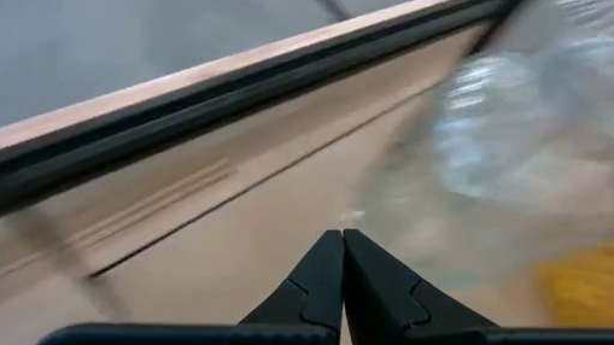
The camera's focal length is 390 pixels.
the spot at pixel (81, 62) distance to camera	47.3 inches.
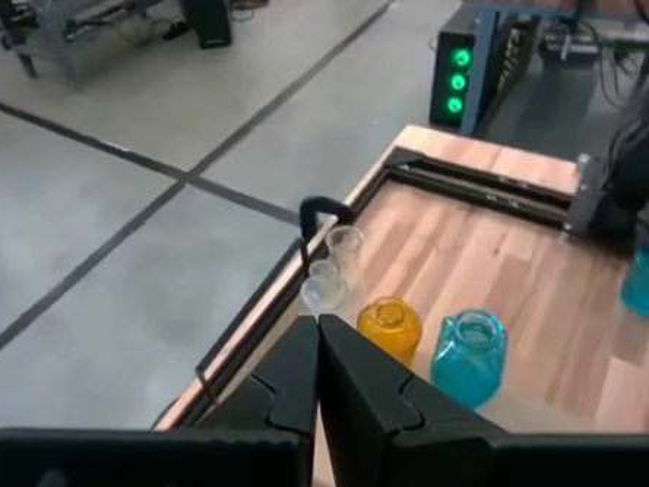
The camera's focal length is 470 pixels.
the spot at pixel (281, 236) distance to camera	81.2 inches.
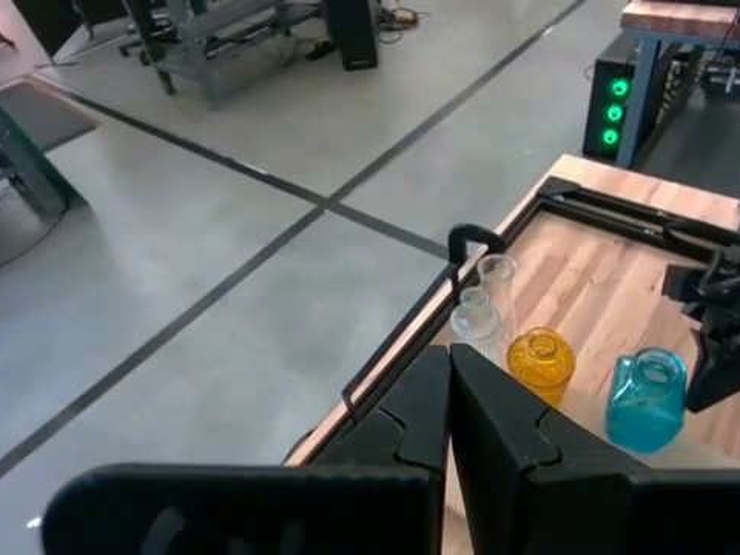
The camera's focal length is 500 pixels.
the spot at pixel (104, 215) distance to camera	106.6 inches.
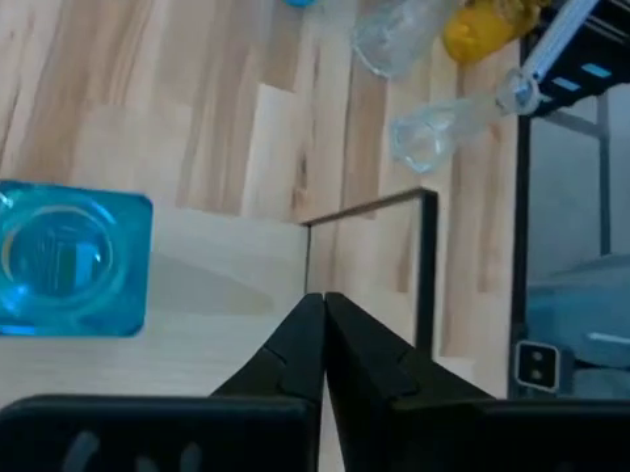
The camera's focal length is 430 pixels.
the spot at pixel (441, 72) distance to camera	18.8 inches.
